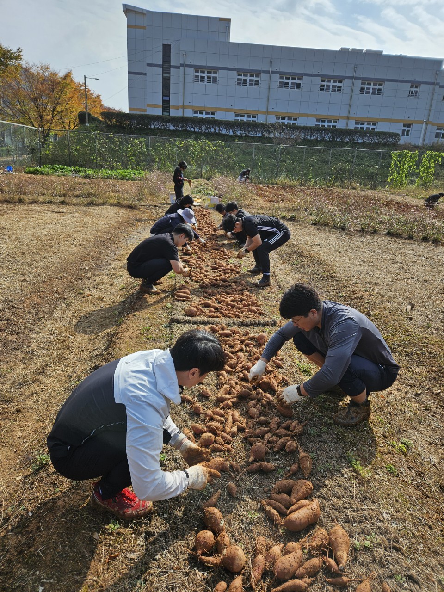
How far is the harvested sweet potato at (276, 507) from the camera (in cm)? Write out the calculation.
Endpoints: (267, 499), (286, 514)
Physical span ≈ 13.7 cm
Span in the image = √((286 - 267)² + (514 - 499)²) = 24 px
Focal length ≈ 350 px
Distance = focal length · physical span / span in the image = 350 · 13.7 / 24 = 199.8 cm
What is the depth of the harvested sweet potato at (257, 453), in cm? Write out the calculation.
Endpoints: (257, 442), (258, 460)
Physical span ≈ 11.7 cm
Span in the image = √((258 - 257)² + (460 - 442)²) = 18 px
Distance = focal length · physical span / span in the image = 350 · 11.7 / 18 = 227.5 cm
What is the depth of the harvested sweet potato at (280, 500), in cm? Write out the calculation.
Endpoints: (271, 494), (291, 505)
Physical span ≈ 12.9 cm
Span in the image = √((291 - 271)² + (505 - 494)²) = 23 px
Distance = focal length · physical span / span in the image = 350 · 12.9 / 23 = 196.3 cm
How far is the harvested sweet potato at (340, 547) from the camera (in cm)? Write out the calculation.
Endpoints: (329, 530), (345, 565)
Physical span ≈ 19.0 cm
Span in the image = √((345 - 329)² + (565 - 530)²) = 38 px
Distance = focal length · physical span / span in the image = 350 · 19.0 / 38 = 175.0 cm
